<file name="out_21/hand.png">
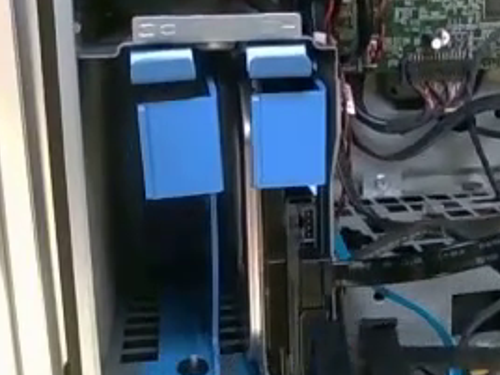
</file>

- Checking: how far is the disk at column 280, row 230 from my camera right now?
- 212 mm.
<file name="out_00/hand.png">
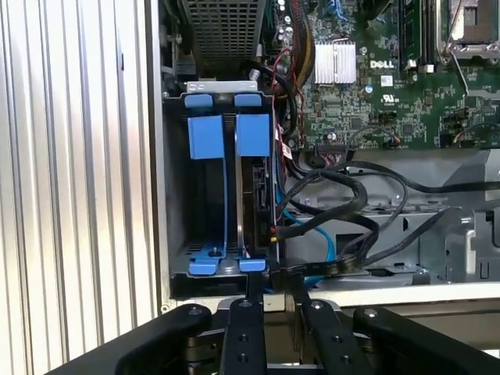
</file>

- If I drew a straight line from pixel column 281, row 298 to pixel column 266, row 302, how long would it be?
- 10 mm.
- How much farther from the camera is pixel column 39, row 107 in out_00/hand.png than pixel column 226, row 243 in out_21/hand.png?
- 87 mm.
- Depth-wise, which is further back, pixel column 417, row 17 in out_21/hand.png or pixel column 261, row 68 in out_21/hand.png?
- Pixel column 417, row 17 in out_21/hand.png.
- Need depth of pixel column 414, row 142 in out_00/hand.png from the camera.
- 343 mm.
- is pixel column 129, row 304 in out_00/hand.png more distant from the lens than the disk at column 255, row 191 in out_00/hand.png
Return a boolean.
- True
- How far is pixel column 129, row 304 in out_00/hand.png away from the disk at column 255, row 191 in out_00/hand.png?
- 237 mm.
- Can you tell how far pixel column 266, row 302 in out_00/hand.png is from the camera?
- 185 mm.
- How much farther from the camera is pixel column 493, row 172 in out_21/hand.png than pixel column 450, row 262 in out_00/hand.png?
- 147 mm.
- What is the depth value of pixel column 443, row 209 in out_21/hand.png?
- 338 mm.
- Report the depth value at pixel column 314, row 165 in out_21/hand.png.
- 202 mm.
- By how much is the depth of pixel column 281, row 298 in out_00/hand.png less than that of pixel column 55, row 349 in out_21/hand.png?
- 187 mm.
